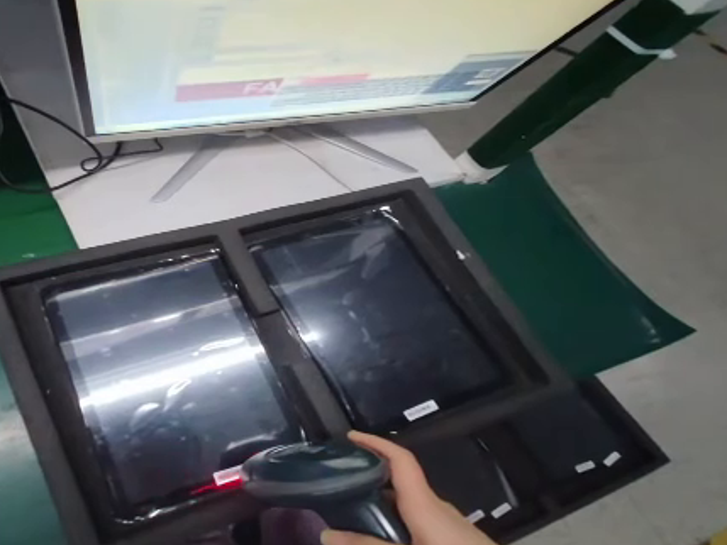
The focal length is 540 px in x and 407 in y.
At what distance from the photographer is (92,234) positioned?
0.504 metres

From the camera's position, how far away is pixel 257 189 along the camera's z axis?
58.7 cm

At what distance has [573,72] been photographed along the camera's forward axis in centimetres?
56.2

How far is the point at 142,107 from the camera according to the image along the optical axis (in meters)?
0.432

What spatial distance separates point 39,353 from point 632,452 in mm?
905

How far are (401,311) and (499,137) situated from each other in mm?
300

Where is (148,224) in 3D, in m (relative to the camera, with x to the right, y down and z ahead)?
(-0.224, -0.067, 0.529)

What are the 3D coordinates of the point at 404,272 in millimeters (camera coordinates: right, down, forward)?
(34, -1, 537)

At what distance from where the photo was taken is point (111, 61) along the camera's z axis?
341 mm

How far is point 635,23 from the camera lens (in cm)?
50.6

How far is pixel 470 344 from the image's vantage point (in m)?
0.526

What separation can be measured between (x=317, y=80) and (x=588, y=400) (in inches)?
30.10

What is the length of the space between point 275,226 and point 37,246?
25.0cm

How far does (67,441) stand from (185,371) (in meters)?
0.642

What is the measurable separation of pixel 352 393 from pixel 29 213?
396 millimetres

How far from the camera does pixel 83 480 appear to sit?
36.1cm

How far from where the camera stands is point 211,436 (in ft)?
1.320

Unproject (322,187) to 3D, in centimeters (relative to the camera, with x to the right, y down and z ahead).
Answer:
(-4.8, -12.8, 61.8)

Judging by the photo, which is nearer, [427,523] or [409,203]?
[427,523]
